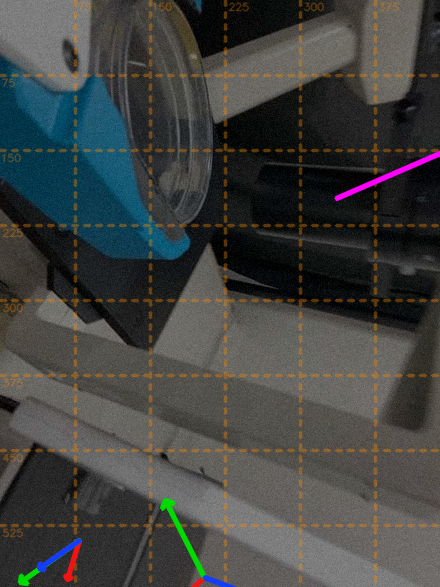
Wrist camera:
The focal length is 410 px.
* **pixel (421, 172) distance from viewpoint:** 20.1 cm
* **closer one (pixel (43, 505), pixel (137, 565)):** Pixel (43, 505)
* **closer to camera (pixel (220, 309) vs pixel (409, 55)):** Pixel (409, 55)
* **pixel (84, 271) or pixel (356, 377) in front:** Pixel (84, 271)
